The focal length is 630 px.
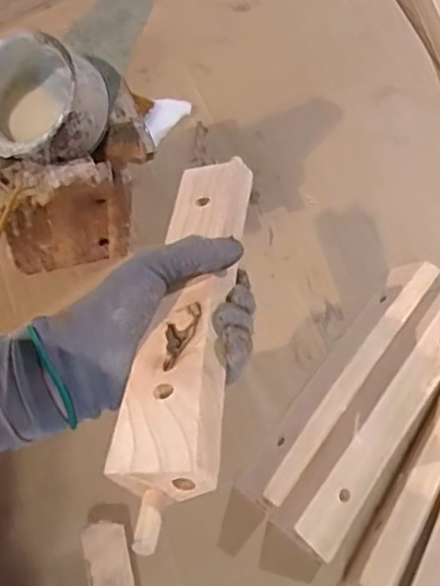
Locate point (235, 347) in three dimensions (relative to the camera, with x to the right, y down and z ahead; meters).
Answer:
(0.008, 0.028, 0.332)

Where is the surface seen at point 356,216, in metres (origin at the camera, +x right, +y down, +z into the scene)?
(0.129, -0.073, 0.612)

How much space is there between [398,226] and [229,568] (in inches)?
13.54

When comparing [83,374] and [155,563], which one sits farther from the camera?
[155,563]

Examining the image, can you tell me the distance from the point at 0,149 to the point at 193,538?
30.4cm

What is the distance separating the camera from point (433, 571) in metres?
0.453

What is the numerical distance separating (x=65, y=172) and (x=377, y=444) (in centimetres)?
30.7

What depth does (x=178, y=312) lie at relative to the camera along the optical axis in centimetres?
34.9

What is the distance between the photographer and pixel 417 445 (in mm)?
500

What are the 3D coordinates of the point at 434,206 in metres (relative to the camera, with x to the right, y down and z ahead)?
(0.208, -0.085, 0.633)

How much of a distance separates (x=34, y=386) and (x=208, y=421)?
0.318 ft

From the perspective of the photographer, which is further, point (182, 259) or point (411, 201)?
point (411, 201)

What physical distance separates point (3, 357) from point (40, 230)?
6.95 inches

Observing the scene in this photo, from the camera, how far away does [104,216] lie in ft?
1.624

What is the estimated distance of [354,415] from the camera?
503 mm

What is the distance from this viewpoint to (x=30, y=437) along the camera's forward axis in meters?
0.335

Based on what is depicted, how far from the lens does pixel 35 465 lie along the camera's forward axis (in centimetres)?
46.0

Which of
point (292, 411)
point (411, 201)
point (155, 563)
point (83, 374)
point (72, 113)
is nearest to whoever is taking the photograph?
point (83, 374)

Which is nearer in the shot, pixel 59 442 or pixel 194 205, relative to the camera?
pixel 194 205

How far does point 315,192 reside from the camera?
620mm

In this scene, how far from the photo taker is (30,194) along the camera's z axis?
43.0 cm

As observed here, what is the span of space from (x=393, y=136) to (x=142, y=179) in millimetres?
260

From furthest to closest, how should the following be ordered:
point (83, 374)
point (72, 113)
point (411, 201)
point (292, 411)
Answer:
1. point (411, 201)
2. point (292, 411)
3. point (72, 113)
4. point (83, 374)
